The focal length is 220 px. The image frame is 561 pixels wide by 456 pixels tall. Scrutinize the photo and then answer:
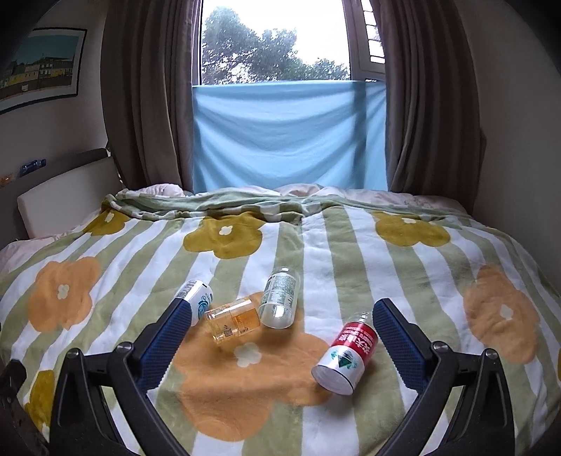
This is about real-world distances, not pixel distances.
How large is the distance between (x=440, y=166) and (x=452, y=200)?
0.614 feet

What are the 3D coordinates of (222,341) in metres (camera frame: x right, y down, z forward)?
(-0.097, 0.171, 0.323)

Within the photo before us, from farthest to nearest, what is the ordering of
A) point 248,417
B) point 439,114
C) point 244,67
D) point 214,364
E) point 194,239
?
point 244,67 → point 439,114 → point 194,239 → point 214,364 → point 248,417

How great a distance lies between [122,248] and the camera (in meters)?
0.540

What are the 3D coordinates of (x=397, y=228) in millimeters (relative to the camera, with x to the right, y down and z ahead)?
(332, -31, 545)

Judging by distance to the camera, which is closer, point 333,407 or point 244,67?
point 333,407

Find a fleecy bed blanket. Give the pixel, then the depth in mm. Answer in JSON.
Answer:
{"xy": [316, 246], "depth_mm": 552}

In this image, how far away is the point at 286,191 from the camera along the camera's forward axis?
89.8 centimetres

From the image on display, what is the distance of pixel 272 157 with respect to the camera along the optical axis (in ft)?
3.622

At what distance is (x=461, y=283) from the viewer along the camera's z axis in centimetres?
35.8

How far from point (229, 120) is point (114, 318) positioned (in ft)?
3.480

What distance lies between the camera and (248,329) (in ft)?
1.082

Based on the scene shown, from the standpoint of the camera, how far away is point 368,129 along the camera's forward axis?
0.987 metres

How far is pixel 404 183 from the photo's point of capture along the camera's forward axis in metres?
0.926

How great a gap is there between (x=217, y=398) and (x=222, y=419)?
0.034m

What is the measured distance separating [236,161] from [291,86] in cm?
51.9

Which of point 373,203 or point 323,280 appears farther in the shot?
point 373,203

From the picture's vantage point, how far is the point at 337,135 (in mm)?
1025
